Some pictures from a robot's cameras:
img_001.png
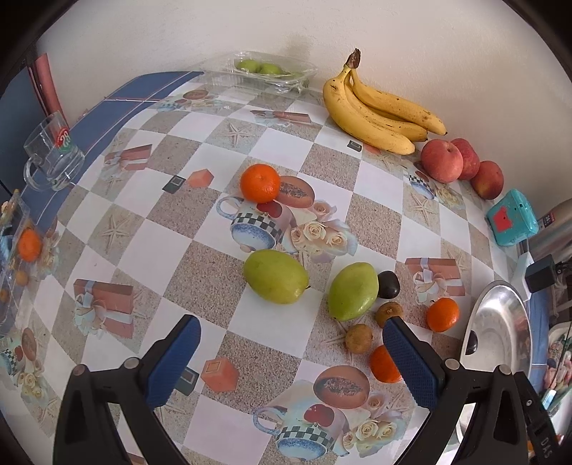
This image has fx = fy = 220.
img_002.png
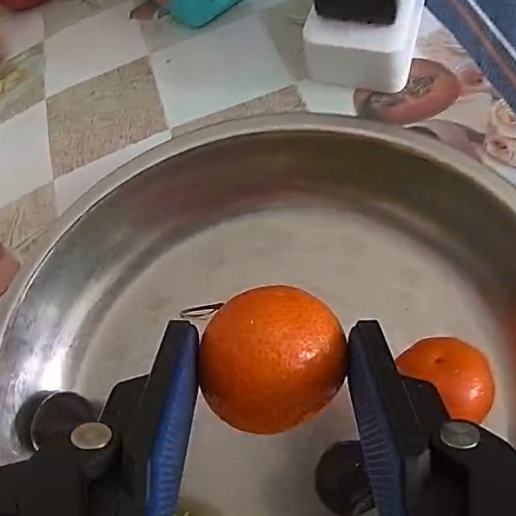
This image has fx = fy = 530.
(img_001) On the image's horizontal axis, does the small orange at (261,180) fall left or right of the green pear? left
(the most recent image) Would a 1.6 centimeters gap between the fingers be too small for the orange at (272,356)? Yep
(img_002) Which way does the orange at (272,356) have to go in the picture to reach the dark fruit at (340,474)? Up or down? down
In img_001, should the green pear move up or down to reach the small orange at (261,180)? up
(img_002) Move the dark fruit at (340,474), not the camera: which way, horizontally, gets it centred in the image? left
